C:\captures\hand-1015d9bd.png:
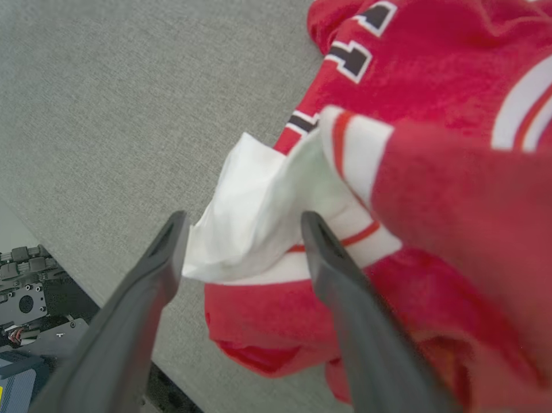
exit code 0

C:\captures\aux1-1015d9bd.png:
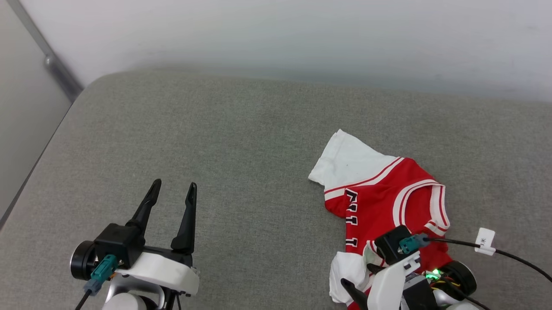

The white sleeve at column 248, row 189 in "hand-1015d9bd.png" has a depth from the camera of 11.2 centimetres.
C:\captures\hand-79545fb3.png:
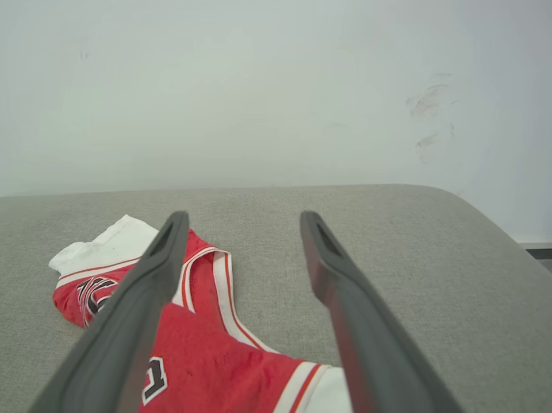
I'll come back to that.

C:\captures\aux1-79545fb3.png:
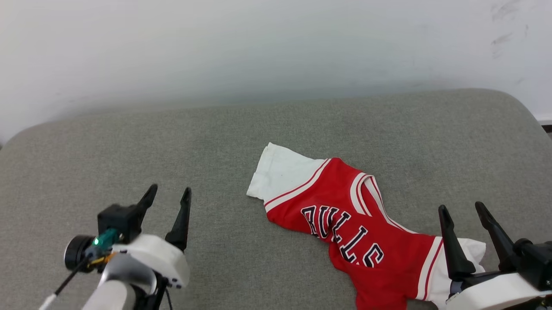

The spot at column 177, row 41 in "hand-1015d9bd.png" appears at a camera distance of 17.4 centimetres.
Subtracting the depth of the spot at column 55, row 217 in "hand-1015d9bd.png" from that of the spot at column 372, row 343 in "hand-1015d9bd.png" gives -11.1 centimetres.
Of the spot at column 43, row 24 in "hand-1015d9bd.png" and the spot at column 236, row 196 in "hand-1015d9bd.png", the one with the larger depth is the spot at column 43, row 24 in "hand-1015d9bd.png".
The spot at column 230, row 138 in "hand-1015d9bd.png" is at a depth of 16.3 centimetres.
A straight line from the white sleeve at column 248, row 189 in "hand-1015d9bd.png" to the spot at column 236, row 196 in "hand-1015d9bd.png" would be 0.5 centimetres long.
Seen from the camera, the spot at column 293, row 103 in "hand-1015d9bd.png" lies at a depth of 16.2 centimetres.
